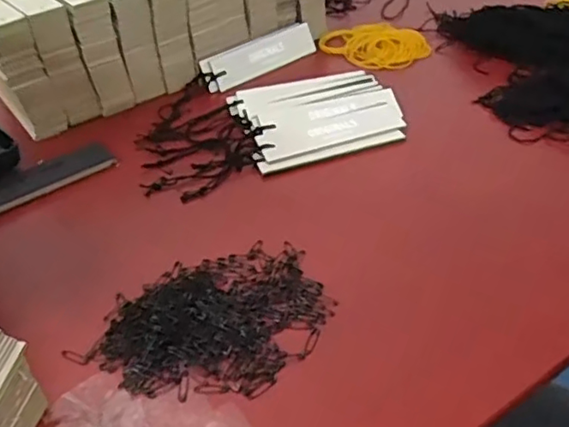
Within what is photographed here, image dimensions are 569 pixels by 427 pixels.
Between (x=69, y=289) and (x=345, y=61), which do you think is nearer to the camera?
(x=69, y=289)

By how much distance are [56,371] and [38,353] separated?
0.79 inches

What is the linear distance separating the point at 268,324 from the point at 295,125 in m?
0.212

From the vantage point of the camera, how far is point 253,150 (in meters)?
0.498

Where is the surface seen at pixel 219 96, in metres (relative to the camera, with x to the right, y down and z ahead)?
(-0.064, -0.116, 0.597)

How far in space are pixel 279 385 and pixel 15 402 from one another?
13.2 cm

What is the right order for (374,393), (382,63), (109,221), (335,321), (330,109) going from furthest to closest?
(382,63), (330,109), (109,221), (335,321), (374,393)

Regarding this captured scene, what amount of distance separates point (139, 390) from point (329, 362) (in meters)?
0.106

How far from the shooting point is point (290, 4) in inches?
25.18

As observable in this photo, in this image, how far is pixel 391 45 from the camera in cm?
63.1

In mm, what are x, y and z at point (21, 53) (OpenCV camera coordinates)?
(-223, -136, 509)

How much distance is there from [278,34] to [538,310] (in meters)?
0.399

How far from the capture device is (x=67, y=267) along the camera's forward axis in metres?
0.419

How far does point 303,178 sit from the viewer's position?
468 mm

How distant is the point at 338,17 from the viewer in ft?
2.459

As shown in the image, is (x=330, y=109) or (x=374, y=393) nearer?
(x=374, y=393)

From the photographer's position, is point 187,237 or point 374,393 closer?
point 374,393

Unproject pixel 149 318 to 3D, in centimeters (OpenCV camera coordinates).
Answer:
(-8.1, 6.3, 36.0)

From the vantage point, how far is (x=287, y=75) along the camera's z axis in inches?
24.85

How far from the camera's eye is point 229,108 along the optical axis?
1.825 feet

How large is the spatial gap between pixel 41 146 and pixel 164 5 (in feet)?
0.559

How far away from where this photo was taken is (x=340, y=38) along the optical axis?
26.62 inches

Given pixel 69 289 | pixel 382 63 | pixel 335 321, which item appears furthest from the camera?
pixel 382 63
